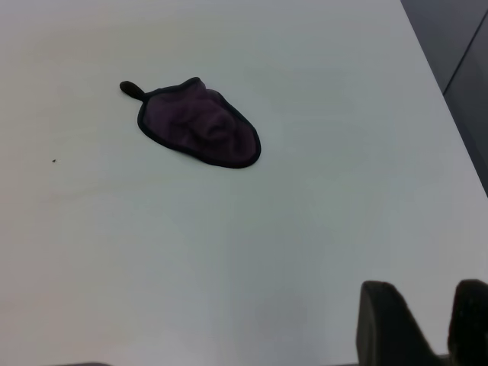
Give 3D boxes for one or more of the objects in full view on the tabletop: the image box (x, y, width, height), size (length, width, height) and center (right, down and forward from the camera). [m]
1. dark purple cloth: [120, 78, 141, 90], [0.216, 0.102, 0.032], [-0.076, -0.090, 0.607] m

